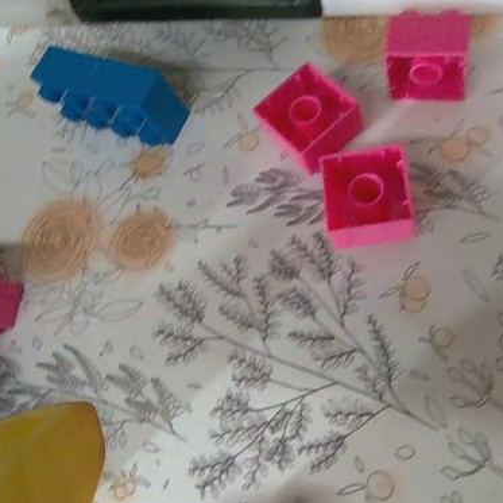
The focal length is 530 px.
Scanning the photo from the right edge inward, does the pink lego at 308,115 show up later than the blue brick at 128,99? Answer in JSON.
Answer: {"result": "no"}
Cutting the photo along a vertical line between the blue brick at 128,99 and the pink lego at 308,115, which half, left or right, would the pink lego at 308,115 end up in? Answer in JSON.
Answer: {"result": "right"}
